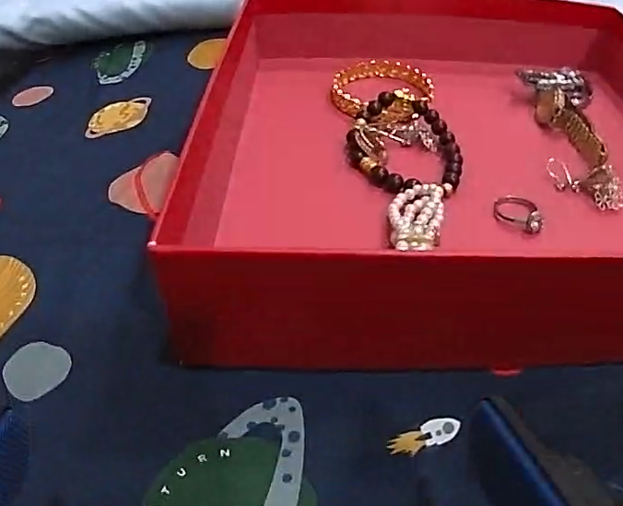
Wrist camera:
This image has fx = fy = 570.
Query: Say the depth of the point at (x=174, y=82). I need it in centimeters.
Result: 33.1 cm, roughly.
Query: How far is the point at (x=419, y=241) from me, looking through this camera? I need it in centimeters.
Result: Somewhere near 20.3 cm.
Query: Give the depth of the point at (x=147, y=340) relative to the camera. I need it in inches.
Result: Somewhere near 7.2 in.
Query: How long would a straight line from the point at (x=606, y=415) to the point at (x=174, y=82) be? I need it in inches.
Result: 11.5 in
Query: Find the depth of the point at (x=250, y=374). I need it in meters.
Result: 0.171 m or so.
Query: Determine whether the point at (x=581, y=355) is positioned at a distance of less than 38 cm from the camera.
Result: Yes.
